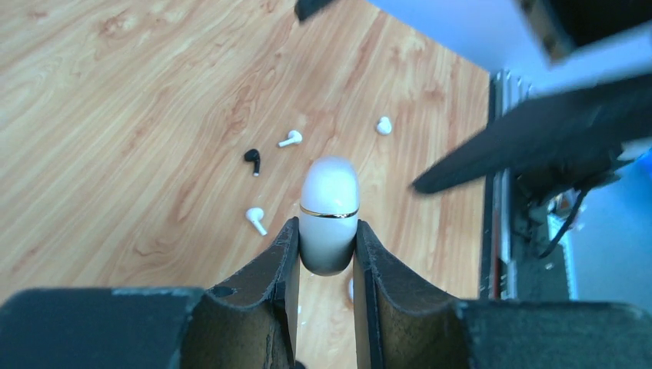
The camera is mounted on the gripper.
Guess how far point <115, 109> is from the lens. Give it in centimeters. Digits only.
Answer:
35.8
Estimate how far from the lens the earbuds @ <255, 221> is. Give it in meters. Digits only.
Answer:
0.347
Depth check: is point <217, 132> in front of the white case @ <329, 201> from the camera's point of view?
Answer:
no
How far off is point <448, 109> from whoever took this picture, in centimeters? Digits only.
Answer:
57.8
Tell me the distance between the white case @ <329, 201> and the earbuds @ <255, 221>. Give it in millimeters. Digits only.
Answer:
246
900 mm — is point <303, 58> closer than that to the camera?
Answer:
yes
